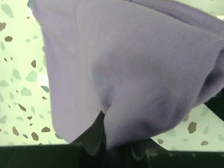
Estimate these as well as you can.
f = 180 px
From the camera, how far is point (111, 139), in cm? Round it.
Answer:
It's roughly 8 cm from the lens.
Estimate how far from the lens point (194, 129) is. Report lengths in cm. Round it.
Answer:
That's 27 cm.
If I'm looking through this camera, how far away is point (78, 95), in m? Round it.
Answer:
Its depth is about 0.27 m.
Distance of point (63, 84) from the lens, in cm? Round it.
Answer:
It's roughly 28 cm from the lens.
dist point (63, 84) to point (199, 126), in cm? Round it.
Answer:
Roughly 22 cm.
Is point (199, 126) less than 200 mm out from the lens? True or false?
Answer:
false
